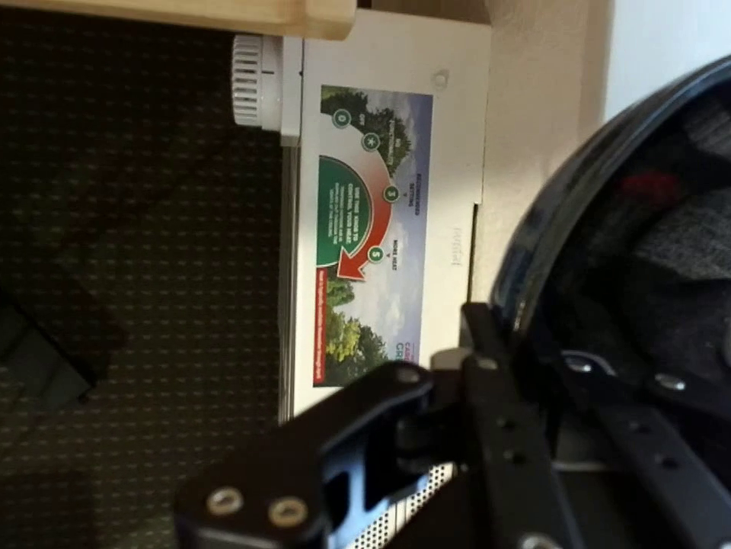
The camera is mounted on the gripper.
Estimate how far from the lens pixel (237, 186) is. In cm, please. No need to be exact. 97 cm
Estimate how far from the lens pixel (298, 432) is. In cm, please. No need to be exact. 10 cm
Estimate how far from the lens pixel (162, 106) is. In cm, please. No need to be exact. 93 cm
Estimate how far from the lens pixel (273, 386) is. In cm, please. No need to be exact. 102 cm
